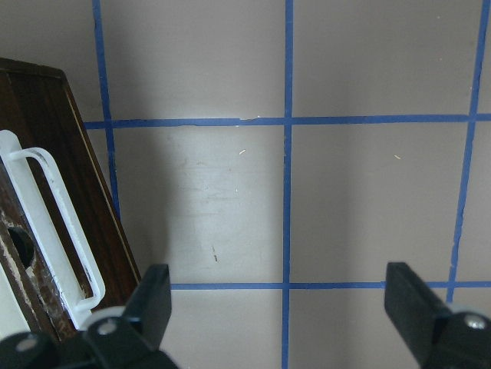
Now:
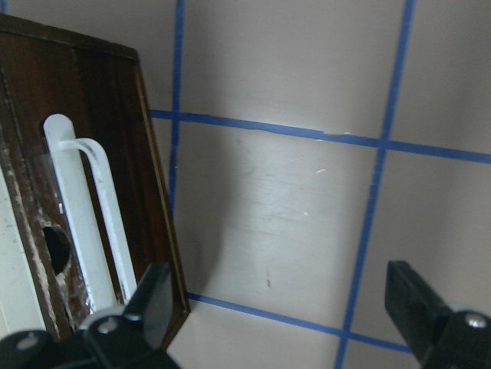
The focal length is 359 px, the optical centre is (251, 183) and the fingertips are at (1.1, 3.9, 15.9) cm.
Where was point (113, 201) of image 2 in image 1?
[67, 197]
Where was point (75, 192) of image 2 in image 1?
[30, 196]
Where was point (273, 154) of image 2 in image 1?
[200, 144]
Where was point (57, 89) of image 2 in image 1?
[0, 109]
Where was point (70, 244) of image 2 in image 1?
[33, 242]
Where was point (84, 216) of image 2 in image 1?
[41, 216]
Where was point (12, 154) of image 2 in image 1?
out of view
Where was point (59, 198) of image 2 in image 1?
[17, 202]
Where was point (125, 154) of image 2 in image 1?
[67, 163]
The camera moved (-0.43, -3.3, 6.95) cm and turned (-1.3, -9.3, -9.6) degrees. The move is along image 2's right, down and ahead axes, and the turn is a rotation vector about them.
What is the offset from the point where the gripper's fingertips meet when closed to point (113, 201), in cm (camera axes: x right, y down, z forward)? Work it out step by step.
In image 1: (67, 197)
Lens distortion: small
With the camera's turn undone = (67, 197) rotated by (1.3, 9.3, 9.6) degrees = (136, 164)
Parallax in y = 164 − 201 = -37 px
Pixels from centre = 164 − 183 = -19 px
Depth = (focal length × move down − pixels from centre × move ahead) ÷ parallax = (359 × (-3.3) − (-19) × 6.95) ÷ (-37) = (-1184.7 − (-132.05)) ÷ (-37) = -1052.65 ÷ (-37) = 28.5 cm
Right of the camera = (x − centre x) × depth ÷ focal length = (113 − 251) × 28.5 ÷ 359 = -11.0 cm
Down from the camera = (y − centre y) × depth ÷ focal length = (201 − 183) × 28.5 ÷ 359 = 1.4 cm
Offset = (right, down, depth) − fingertips = (-11.0, 1.4, 28.5) − (1.1, 3.9, 15.9) = (-12.1, -2.5, 12.6) cm
Between the fingers? no
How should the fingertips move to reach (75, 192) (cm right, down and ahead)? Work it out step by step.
In image 1: (30, 196)
Lens distortion: small
With the camera's turn undone = (30, 196) rotated by (1.3, 9.3, 9.6) degrees = (105, 158)
Parallax in y = 158 − 192 = -34 px
Pixels from centre = 158 − 183 = -25 px
Depth = (focal length × move down − pixels from centre × move ahead) ÷ parallax = (359 × (-3.3) − (-25) × 6.95) ÷ (-34) = (-1184.7 − (-173.75)) ÷ (-34) = -1010.95 ÷ (-34) = 29.7 cm
Right of the camera = (x − centre x) × depth ÷ focal length = (75 − 251) × 29.7 ÷ 359 = -14.6 cm
Down from the camera = (y − centre y) × depth ÷ focal length = (192 − 183) × 29.7 ÷ 359 = 0.7 cm
Offset = (right, down, depth) − fingertips = (-14.6, 0.7, 29.7) − (1.1, 3.9, 15.9) = (-15.7, -3.2, 13.8) cm
Between the fingers? no
